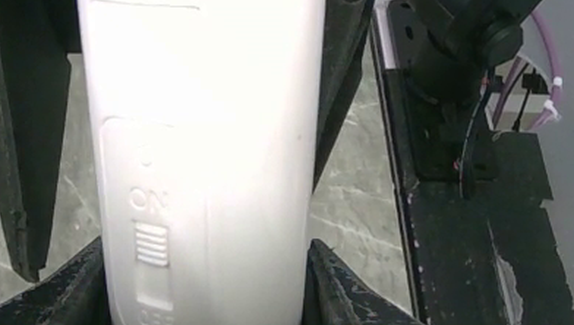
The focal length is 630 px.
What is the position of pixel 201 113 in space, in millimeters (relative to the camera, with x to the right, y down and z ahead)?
(-11, -6, 80)

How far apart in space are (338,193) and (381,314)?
41.8 centimetres

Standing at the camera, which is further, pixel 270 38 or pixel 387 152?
pixel 387 152

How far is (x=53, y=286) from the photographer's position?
0.344ft

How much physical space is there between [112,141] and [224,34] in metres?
0.02

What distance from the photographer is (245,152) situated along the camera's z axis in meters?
0.08

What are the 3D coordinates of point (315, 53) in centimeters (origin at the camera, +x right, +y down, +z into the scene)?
(0.4, -1.5, 8.8)

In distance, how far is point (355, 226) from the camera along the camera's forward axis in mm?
502

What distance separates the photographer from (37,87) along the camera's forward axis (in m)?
0.17

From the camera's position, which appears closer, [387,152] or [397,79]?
[387,152]

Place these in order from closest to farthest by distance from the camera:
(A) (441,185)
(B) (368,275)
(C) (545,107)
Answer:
(B) (368,275)
(A) (441,185)
(C) (545,107)

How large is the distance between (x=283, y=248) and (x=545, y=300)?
44.3 centimetres

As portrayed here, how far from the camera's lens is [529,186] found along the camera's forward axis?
1.757 ft

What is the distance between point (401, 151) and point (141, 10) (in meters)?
0.48

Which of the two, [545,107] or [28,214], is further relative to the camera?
[545,107]

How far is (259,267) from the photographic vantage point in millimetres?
92

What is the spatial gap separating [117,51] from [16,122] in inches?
3.40

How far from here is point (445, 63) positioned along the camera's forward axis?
1.723ft

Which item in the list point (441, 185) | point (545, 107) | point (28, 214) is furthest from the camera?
point (545, 107)

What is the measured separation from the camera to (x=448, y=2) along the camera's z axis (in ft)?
1.52

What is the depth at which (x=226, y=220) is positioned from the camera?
0.284ft

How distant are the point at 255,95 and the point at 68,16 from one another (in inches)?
4.68

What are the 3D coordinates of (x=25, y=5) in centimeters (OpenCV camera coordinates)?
(-6.6, -4.0, 15.5)
